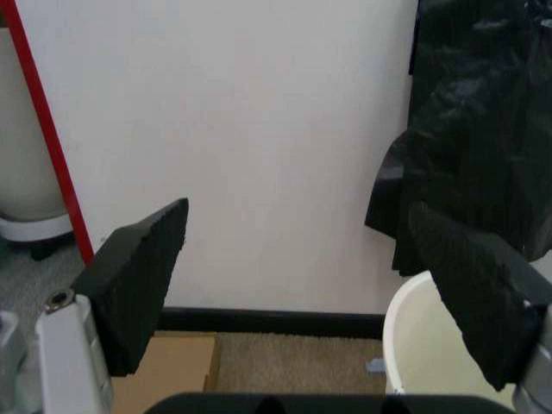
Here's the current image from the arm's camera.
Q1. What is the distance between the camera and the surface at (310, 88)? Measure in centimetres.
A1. about 41.0 centimetres

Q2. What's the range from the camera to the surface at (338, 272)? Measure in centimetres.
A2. about 50.7 centimetres

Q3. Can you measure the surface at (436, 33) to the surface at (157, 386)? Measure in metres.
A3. about 0.581 metres

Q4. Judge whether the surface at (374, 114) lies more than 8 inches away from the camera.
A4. yes

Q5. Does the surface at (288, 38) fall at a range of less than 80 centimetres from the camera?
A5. yes

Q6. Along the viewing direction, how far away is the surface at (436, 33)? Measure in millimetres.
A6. about 370 millimetres

